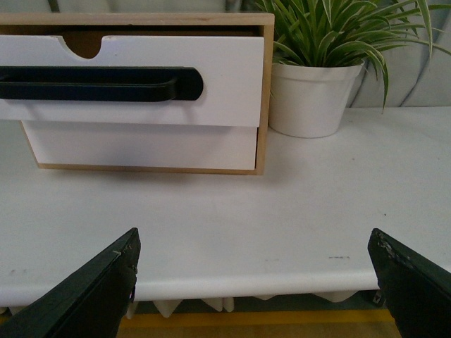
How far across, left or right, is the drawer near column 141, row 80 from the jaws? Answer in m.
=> left by 0.083
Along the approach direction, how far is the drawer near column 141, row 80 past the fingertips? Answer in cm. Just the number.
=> 17.9
